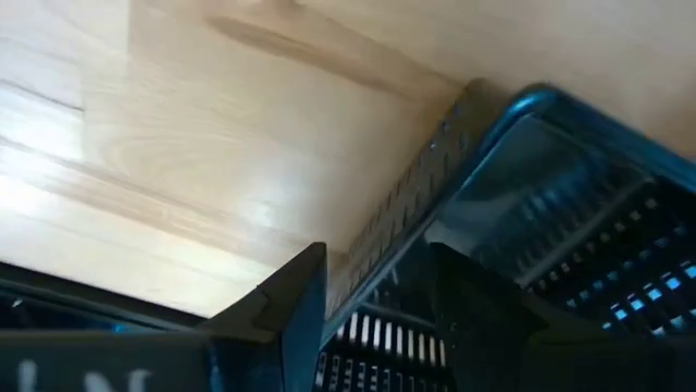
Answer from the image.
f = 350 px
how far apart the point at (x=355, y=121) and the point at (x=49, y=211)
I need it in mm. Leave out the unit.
174
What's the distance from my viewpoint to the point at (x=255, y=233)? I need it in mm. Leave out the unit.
188
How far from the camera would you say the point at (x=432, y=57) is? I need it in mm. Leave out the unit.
125
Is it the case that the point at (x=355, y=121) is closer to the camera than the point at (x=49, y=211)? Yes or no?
yes
